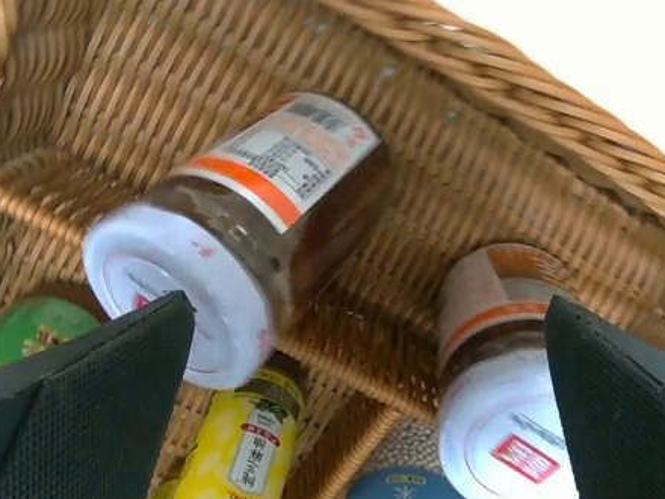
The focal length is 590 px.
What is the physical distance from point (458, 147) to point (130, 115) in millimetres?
135

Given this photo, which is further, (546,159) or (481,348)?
(546,159)

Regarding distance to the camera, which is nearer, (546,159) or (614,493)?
(614,493)

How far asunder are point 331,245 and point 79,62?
12.8 centimetres

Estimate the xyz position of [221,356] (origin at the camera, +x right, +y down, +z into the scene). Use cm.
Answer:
(-3.1, 3.0, 17.2)

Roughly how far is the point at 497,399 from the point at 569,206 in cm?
10.9

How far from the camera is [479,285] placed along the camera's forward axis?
0.220m

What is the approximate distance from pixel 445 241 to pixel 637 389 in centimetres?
17.0

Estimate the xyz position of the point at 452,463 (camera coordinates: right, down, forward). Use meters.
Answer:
(0.038, 0.067, 0.184)

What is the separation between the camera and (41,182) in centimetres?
22.7

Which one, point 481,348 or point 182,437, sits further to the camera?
point 182,437

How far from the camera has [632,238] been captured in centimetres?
24.4

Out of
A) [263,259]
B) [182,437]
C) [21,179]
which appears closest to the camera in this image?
[263,259]

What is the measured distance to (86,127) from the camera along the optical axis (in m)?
0.251

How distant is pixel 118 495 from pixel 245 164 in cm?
9.7

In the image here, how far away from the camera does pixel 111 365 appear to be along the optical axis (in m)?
0.111

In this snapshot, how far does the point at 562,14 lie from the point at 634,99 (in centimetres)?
4.6

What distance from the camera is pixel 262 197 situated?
0.173 m

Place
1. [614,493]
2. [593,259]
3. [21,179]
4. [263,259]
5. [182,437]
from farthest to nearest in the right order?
[182,437], [593,259], [21,179], [263,259], [614,493]

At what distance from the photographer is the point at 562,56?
22.4cm

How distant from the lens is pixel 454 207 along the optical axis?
25.1 cm

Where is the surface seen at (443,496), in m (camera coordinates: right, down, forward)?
(0.048, 0.106, 0.251)

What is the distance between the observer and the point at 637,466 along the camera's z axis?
0.090 metres
